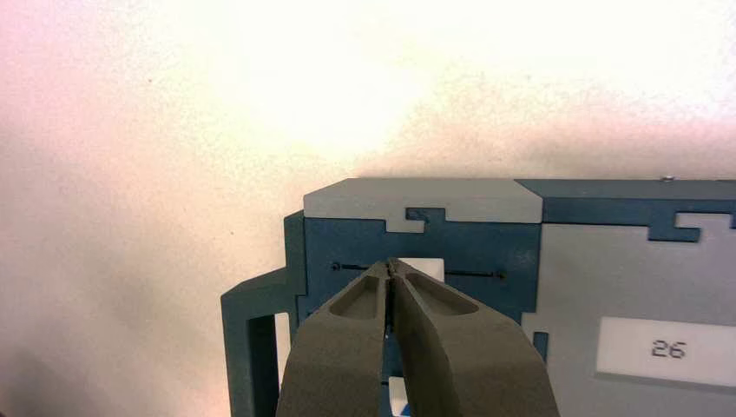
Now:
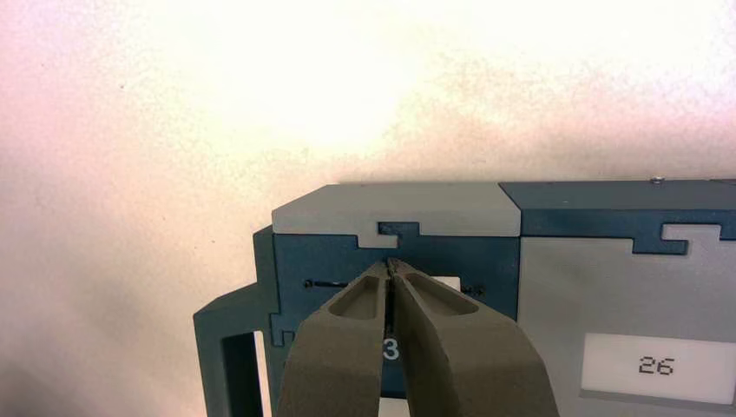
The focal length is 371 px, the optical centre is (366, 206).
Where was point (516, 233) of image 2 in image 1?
[538, 219]
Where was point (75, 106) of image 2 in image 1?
[103, 98]
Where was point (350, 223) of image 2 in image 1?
[378, 208]
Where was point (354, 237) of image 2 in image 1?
[382, 222]
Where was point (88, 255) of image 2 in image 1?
[107, 244]
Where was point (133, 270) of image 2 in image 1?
[151, 260]
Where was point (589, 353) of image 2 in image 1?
[605, 336]
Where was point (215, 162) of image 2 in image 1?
[238, 156]
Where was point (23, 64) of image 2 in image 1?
[55, 58]
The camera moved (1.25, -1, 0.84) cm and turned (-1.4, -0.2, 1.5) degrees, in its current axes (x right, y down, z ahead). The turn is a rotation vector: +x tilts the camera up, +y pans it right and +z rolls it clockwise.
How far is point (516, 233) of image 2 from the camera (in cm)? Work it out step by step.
Match in image 1: (538, 219)
Lens distortion: small
With the camera's turn undone = (538, 219) rotated by (1.4, 0.2, -1.5) degrees = (540, 205)
Shift in y = 205 − 233 = -28 px
Pixels from centre = 205 − 206 = -1 px
Depth = (focal length × move down − pixels from centre × move ahead) ÷ shift = (371 × (-1) − (-1) × 0.84) ÷ (-28) = (-371 − (-0.84)) ÷ (-28) = -370.16 ÷ (-28) = 13.2 cm
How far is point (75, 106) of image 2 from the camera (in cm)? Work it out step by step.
Match in image 1: (103, 98)
Lens distortion: small
With the camera's turn undone = (103, 98) rotated by (1.4, 0.2, -1.5) degrees = (100, 95)
Shift in x = 100 − 75 = 25 px
Pixels from centre = 100 − 366 = -266 px
Depth = (focal length × move right − pixels from centre × move ahead) ÷ shift = (371 × 1.25 − (-266) × 0.84) ÷ 25 = (463.75 − (-223.44)) ÷ 25 = 687.19 ÷ 25 = 27.5 cm
